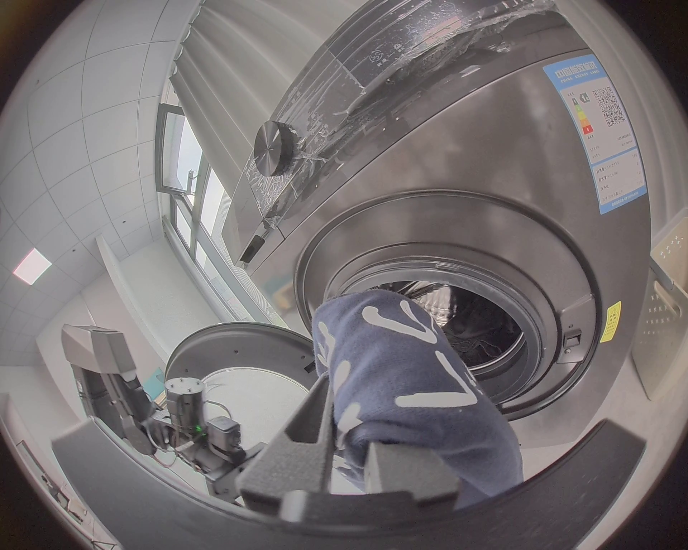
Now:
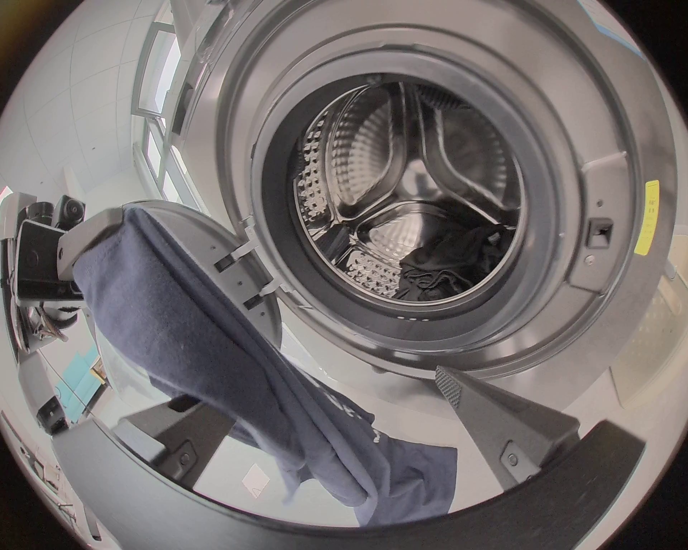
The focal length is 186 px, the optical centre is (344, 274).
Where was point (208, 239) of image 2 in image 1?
[296, 351]
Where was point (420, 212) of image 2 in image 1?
[450, 284]
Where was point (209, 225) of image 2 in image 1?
[295, 340]
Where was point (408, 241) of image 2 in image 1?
[443, 306]
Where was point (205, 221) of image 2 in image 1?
[291, 336]
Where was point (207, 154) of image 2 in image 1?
[284, 286]
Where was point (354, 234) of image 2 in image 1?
hidden
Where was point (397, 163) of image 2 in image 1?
hidden
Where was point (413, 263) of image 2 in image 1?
[452, 333]
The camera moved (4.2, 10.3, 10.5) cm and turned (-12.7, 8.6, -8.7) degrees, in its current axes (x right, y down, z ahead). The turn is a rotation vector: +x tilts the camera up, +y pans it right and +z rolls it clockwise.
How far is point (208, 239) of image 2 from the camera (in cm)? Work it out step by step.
Match in image 1: (296, 351)
Lens distortion: too large to triangulate
Depth ≈ 22.9 cm
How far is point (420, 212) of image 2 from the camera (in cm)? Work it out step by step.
Match in image 1: (450, 284)
Lens distortion: too large to triangulate
Depth ≈ 40.4 cm
